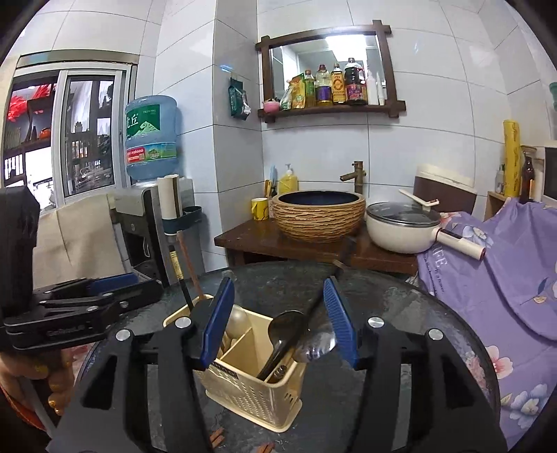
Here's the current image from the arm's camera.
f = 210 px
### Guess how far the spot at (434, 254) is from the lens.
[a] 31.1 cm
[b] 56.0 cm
[b]

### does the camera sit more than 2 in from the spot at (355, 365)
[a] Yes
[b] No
[a]

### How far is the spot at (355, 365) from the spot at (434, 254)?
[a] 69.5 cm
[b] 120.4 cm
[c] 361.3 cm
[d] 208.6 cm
[a]

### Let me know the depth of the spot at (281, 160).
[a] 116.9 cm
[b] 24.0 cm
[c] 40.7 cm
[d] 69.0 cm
[a]

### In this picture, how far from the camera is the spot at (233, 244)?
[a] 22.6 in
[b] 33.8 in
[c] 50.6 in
[b]

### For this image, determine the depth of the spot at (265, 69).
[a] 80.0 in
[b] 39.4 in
[b]

